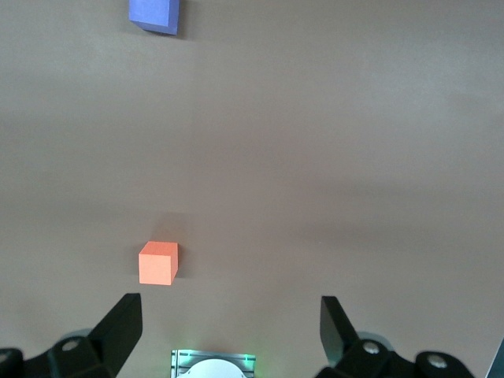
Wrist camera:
Based on this wrist cam shot, is the orange block left of where the TCP is now?
Yes

Would the hand remain short of the orange block following a 76 centimetres forward move along its axis?
No

